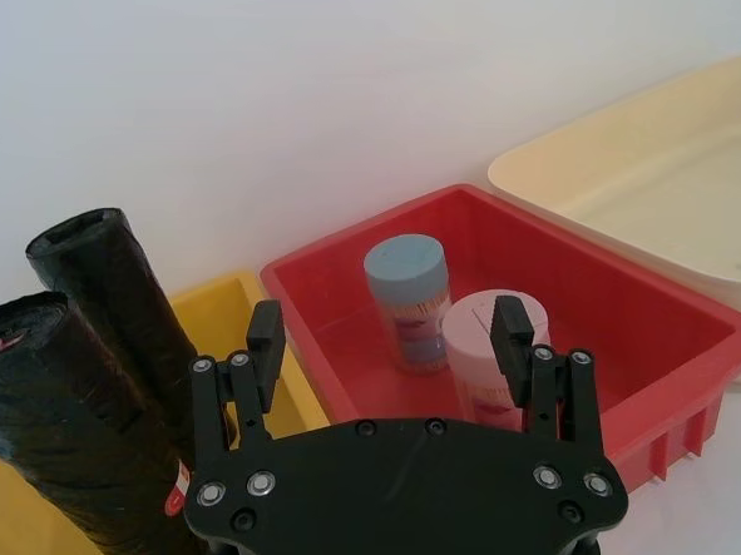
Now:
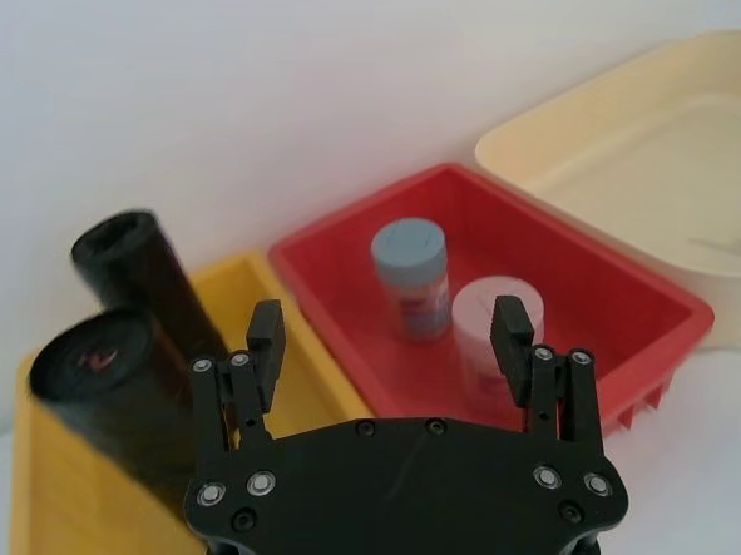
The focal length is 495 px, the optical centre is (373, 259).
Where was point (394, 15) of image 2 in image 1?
[398, 30]
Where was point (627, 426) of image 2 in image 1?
[662, 478]
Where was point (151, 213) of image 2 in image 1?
[119, 210]
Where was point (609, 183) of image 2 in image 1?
[641, 210]
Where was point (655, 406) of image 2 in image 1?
[697, 452]
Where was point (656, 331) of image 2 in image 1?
[693, 356]
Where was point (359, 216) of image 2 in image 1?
[360, 236]
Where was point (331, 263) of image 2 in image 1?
[329, 286]
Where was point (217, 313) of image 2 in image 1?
[204, 336]
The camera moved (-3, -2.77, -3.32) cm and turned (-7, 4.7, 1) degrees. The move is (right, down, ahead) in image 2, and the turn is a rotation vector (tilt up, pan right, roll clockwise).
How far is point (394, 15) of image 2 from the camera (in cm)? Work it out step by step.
In image 1: (398, 30)
Lens distortion: small
With the camera's turn undone = (398, 30) rotated by (7, -4.7, -1) degrees = (353, -48)
Shift in y = -48 - 15 = -63 px
Pixels from centre = -48 - 259 = -307 px
Depth = (focal length * move down - pixels from centre * move ahead) / shift = (495 * (-2.77) - (-307) * (-3.32)) / (-63) = (-1371.15 - 1019.24) / (-63) = -2390.39 / (-63) = 37.9 cm
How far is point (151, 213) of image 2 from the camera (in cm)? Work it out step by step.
In image 1: (119, 210)
Lens distortion: small
With the camera's turn undone = (119, 210) rotated by (7, -4.7, -1) degrees = (58, 149)
Shift in x = 58 - 151 = -93 px
Pixels from centre = 58 - 373 = -315 px
Depth = (focal length * move right - pixels from centre * move ahead) / shift = (495 * (-3) - (-315) * (-3.32)) / (-93) = (-1485 - 1045.8) / (-93) = -2530.8 / (-93) = 27.2 cm
